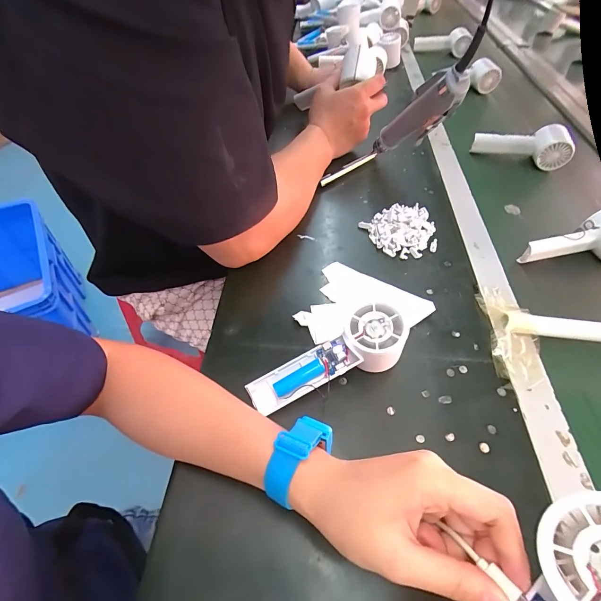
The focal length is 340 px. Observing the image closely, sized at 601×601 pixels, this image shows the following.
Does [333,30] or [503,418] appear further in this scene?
[333,30]

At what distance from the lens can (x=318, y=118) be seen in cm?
53.4

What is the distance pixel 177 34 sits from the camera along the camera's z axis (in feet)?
0.754

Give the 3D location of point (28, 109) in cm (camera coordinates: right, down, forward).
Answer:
(-21.2, -14.8, 26.1)

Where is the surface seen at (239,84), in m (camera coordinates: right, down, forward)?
(-0.046, -0.164, 0.256)

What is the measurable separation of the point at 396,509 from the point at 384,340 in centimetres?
14.3

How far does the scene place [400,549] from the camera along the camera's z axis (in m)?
0.175

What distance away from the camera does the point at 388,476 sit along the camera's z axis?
19.1cm

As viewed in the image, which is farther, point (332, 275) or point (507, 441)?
point (332, 275)

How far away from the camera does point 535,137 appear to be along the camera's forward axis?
1.935 ft

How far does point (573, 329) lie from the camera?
1.167ft

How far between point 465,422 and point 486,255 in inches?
9.33

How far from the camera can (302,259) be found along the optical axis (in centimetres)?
43.0

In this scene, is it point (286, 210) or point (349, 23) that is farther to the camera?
point (349, 23)

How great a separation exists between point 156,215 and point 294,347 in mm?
185

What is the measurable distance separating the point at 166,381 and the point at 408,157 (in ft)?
1.784

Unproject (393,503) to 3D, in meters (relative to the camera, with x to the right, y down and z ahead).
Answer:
(0.051, 0.111, 0.183)

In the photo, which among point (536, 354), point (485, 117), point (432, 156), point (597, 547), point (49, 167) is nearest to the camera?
point (597, 547)

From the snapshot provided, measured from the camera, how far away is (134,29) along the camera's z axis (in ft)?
0.706

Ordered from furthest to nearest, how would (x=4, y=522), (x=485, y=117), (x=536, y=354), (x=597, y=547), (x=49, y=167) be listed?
(x=485, y=117) → (x=536, y=354) → (x=49, y=167) → (x=4, y=522) → (x=597, y=547)

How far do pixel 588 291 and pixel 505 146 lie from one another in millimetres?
311

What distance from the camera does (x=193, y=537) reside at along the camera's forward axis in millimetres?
252

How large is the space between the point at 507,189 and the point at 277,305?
47.2 cm
